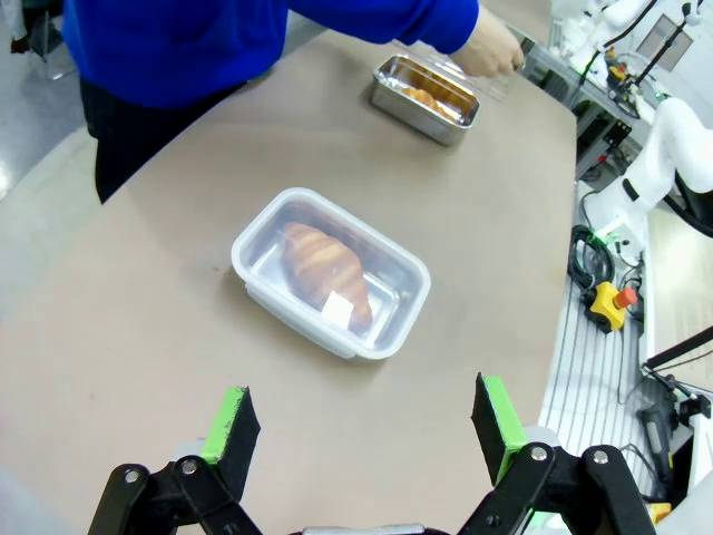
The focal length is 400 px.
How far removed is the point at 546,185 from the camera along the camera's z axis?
0.695 meters

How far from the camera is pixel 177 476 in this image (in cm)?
9.0

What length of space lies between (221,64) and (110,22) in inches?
6.91

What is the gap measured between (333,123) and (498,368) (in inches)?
16.76

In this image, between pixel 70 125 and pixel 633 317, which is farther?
pixel 70 125

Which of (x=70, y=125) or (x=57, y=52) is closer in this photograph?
(x=70, y=125)

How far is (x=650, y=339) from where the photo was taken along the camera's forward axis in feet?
2.359

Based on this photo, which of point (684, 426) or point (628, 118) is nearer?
point (684, 426)

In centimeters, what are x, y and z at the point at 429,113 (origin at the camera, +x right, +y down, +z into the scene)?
(11.5, -25.2, 59.7)

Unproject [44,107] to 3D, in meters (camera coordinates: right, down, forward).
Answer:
(-1.546, -0.821, 1.449)

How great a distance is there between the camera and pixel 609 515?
2.72 inches

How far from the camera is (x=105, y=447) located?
30.4 centimetres

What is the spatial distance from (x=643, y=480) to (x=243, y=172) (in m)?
0.925

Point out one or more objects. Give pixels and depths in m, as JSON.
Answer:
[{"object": "bread roll", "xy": [324, 262], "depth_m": 0.419}]

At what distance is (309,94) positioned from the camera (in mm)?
612

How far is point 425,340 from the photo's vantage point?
1.511 ft

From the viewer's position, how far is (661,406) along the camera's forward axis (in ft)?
2.233

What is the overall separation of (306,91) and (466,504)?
627 mm
